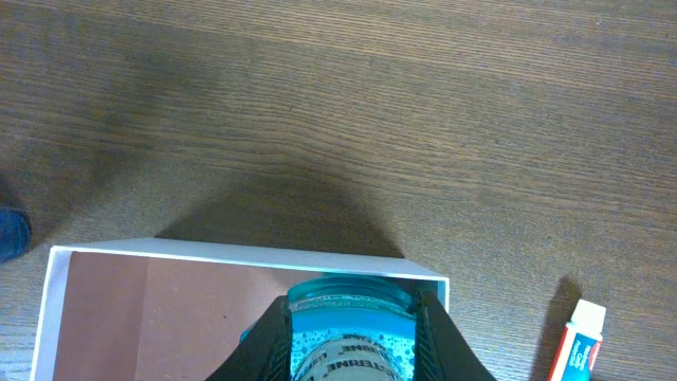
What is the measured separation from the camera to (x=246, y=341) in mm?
69

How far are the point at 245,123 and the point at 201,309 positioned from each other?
0.142m

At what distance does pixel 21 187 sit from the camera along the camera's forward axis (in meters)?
0.257

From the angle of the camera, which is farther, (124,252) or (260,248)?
(260,248)

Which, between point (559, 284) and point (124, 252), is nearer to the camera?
point (124, 252)

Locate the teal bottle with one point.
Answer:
(354, 328)

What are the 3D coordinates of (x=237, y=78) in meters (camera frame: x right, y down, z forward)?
(-0.077, -0.087, 0.269)

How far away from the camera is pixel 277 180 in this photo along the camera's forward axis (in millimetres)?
261

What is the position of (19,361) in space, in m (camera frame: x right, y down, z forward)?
(-0.226, 0.123, 0.244)

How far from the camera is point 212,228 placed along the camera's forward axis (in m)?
0.257

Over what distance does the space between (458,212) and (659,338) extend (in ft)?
0.577

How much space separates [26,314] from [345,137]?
0.268m

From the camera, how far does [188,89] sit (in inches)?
10.53

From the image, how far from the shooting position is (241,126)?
265mm

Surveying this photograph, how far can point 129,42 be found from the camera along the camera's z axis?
27.0cm

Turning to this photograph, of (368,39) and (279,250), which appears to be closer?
(279,250)

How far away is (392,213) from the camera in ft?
0.855

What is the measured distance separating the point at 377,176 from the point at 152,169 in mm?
171
